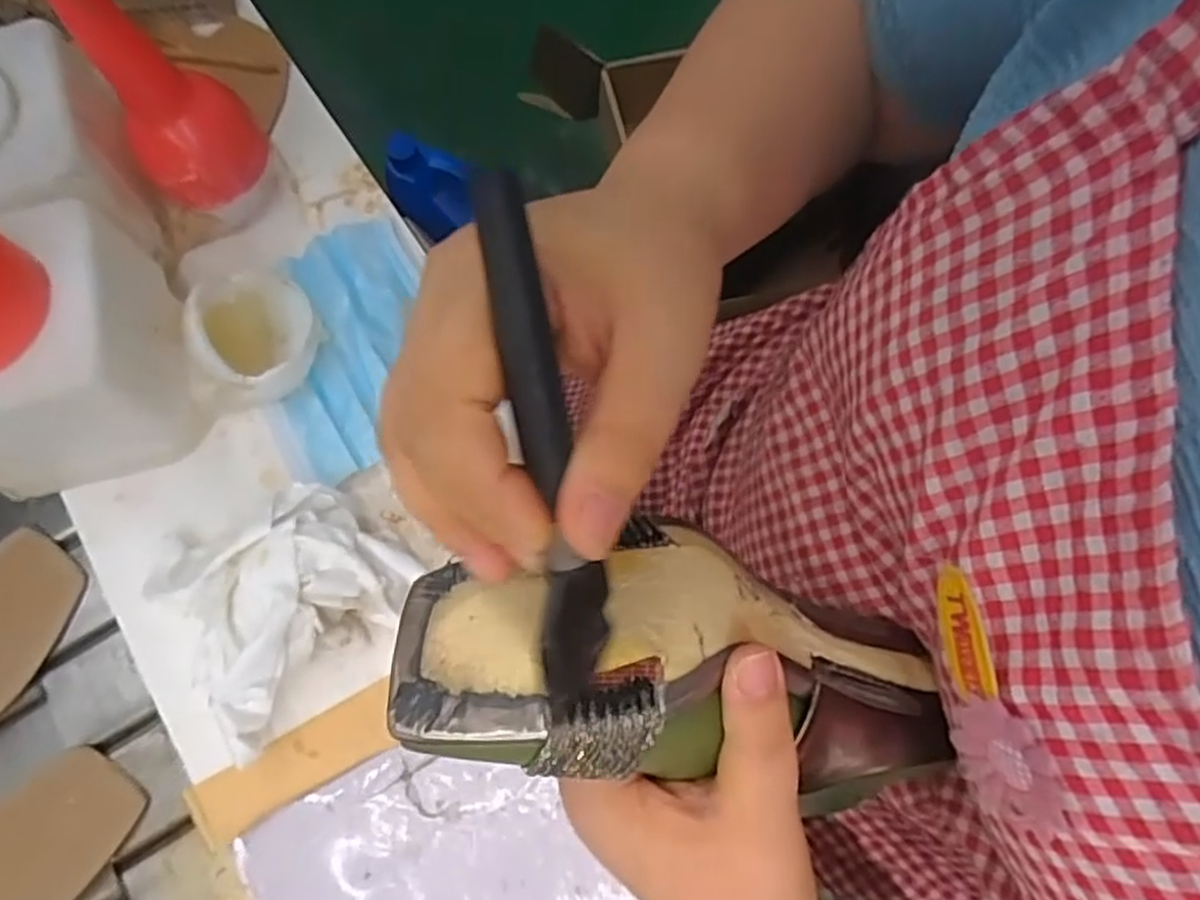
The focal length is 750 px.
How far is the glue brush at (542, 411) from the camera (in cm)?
18.7
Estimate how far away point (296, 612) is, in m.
0.36
